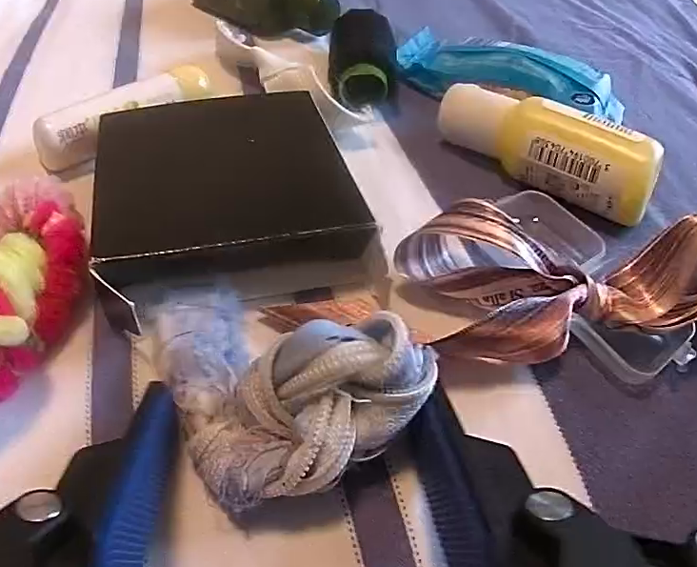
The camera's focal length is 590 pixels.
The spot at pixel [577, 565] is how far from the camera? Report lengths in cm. Roughly 6.7cm.
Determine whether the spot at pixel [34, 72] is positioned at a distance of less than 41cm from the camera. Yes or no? Yes
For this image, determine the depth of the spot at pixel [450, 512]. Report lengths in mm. It's 92mm away.
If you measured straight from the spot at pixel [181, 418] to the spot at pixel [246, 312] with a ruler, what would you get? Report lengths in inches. Just about 1.4in.
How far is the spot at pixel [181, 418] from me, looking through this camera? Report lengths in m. Roughly 0.116m from the viewpoint.
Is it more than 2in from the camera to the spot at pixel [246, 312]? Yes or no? Yes
